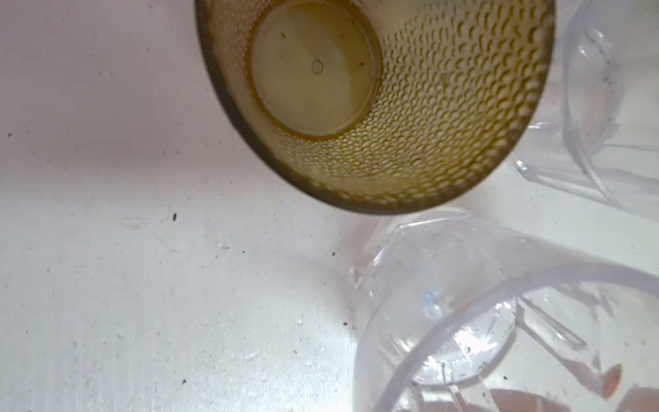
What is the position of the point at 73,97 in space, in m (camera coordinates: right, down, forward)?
(-0.078, -0.031, 0.150)

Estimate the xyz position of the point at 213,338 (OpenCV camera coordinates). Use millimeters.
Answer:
(-40, 43, 170)

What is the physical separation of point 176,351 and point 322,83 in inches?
3.95

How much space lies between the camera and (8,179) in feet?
0.491

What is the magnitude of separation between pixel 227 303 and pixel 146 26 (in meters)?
0.090

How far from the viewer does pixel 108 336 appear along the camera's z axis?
16.2 centimetres

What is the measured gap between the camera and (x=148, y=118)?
15.6 cm

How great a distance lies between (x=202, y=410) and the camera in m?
0.172

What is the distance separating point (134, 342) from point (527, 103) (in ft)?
0.464

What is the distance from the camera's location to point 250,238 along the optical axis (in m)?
0.168

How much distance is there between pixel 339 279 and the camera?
0.178 m

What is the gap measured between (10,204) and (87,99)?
0.038 m

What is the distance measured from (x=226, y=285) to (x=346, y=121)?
0.224 feet

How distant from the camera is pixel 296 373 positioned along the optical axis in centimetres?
17.9

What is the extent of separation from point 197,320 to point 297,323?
35 millimetres

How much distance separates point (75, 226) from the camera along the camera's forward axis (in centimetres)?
15.5

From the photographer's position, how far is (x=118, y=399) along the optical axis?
165 millimetres

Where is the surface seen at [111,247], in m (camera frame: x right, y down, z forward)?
(-0.070, 0.013, 0.159)
